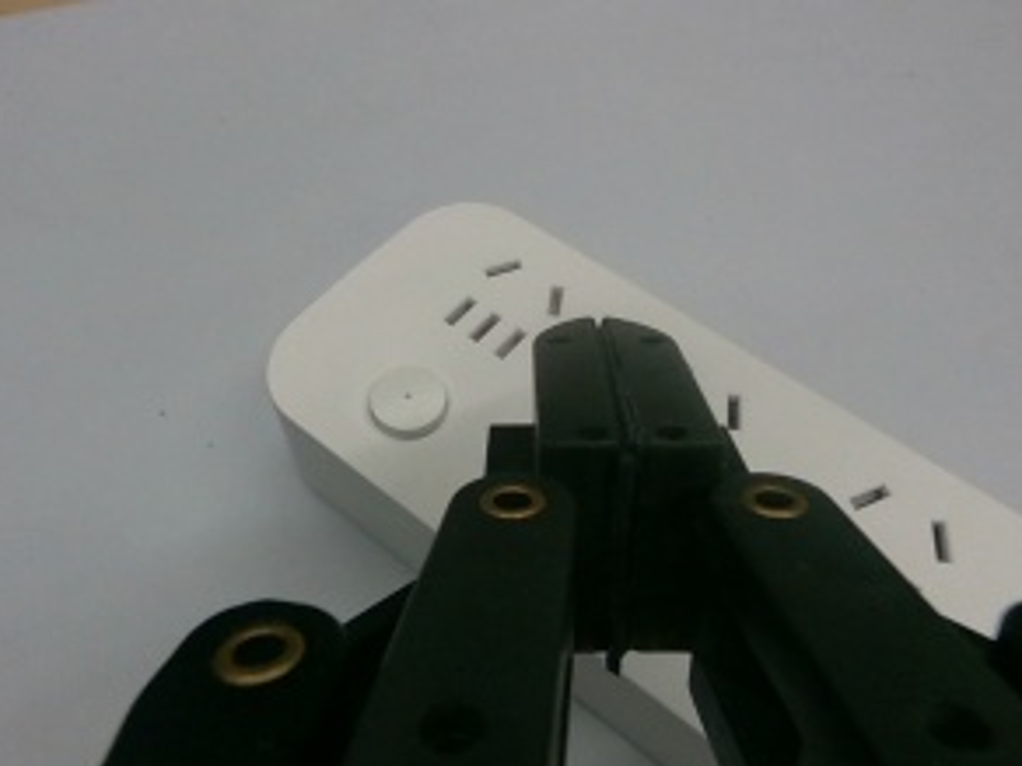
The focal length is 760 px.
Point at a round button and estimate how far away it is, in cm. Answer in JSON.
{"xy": [407, 403], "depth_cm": 13.8}
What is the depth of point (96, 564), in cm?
15.5
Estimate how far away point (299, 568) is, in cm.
15.6
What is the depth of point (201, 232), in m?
0.201
